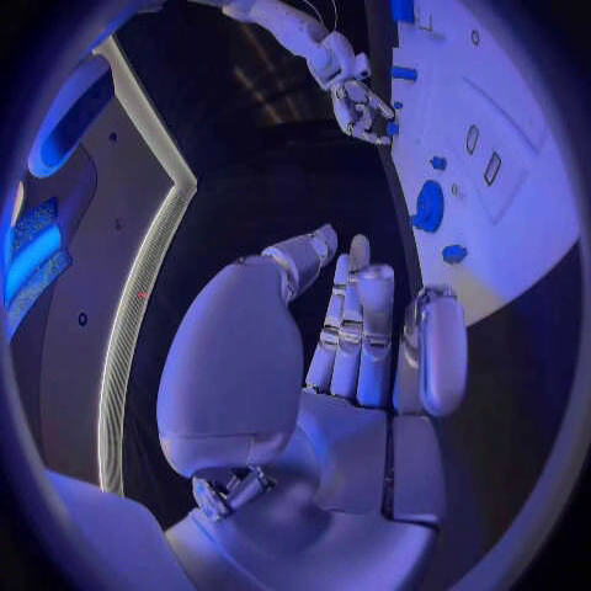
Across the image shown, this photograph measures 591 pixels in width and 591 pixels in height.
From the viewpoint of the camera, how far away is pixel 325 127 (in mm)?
1061

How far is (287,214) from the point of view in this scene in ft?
2.924

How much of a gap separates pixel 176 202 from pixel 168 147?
44.8 centimetres

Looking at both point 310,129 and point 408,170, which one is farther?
point 310,129

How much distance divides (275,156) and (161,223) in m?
1.094

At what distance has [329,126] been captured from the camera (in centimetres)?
104.9

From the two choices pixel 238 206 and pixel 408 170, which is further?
pixel 238 206

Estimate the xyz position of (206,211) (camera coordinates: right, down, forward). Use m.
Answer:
(-0.765, -0.545, 1.189)

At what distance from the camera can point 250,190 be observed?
1.077m

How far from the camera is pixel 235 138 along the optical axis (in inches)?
47.28

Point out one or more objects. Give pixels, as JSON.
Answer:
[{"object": "board", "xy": [517, 184]}]

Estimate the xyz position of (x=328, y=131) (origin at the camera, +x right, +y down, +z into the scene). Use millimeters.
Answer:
(227, -1034, 1080)

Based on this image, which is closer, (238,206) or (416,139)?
(416,139)

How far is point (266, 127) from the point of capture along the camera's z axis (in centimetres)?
112.2

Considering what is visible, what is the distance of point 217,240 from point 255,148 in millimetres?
812

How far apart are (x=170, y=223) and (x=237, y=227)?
0.825 meters

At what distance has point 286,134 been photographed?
3.783ft

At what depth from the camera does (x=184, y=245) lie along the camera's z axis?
1142mm
